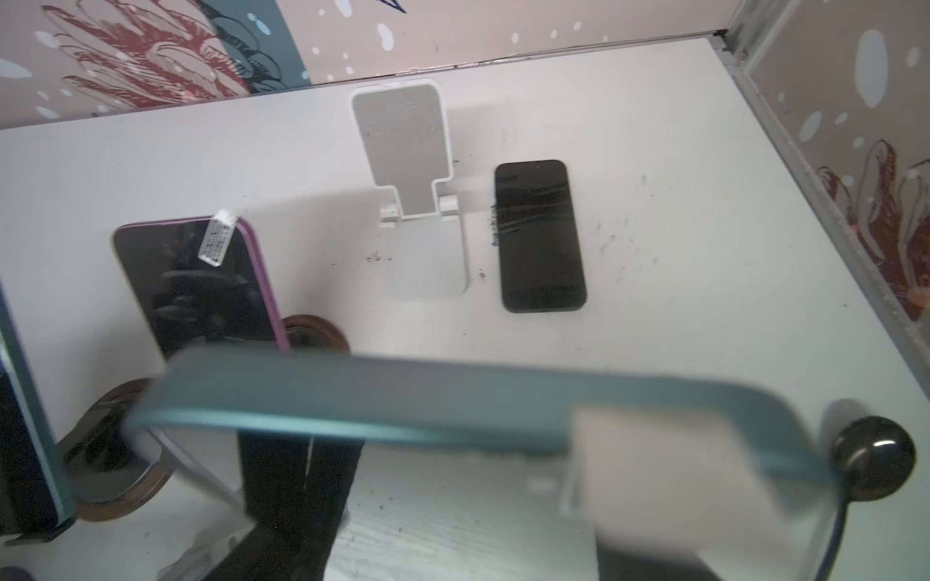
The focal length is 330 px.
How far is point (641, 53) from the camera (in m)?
0.396
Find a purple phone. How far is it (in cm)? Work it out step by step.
Pixel: (201, 303)
Edges: (141, 307), (264, 268)
Apparent size = √((264 − 141)² + (307 − 268)²) = 129 px
Actual size ≈ 7.4 cm
Depth = focal length × actual size ÷ apparent size = 330 × 7.4 ÷ 129 = 18.9 cm
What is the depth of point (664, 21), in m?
0.413
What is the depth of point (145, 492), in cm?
23.6
